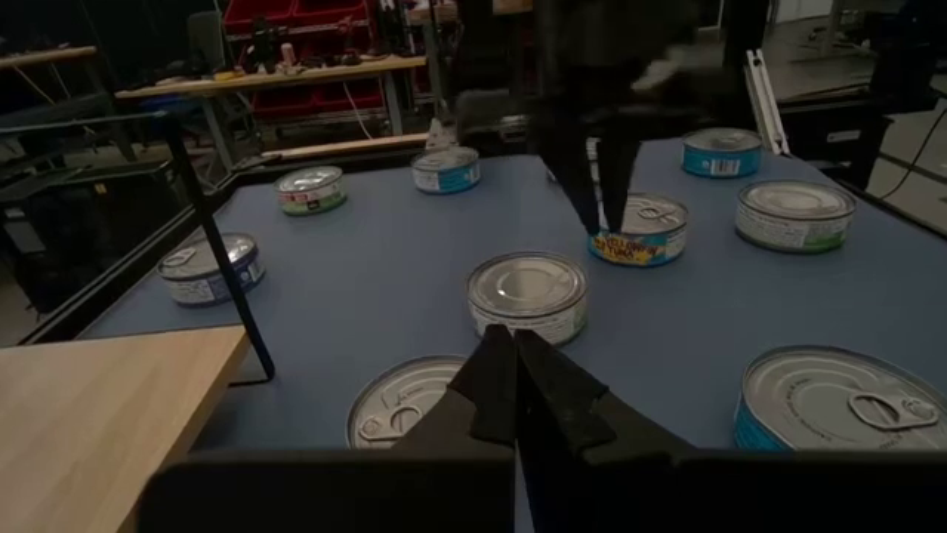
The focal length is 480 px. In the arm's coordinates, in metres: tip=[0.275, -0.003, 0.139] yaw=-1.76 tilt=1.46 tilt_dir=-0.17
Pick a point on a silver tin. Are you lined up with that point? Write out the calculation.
Silver tin: pixel (793, 213)
Spot straight below the gripper: below the picture
Offset right in the picture ≈ 0.238 m
Offset up in the picture ≈ 0.279 m
Picture right, in the arm's axes = (cos(yaw), sin(yaw)) = (cos(-1.76), sin(-1.76)) = (-0.188, -0.982)
Picture up, in the arm's axes = (-sin(yaw), cos(yaw)) = (0.982, -0.188)
Move = offset right * picture right + offset up * picture up = 0.238 * (-0.188, -0.982) + 0.279 * (0.982, -0.188) = (0.229, -0.286) m
New position = tip + move = (0.275, -0.003) + (0.229, -0.286) = (0.504, -0.289) m
Length of the move = sqrt(0.229^2 + (-0.286)^2) = 0.366 m
Lined up (within 0.02 m)? 0.366 >= 0.02, so no
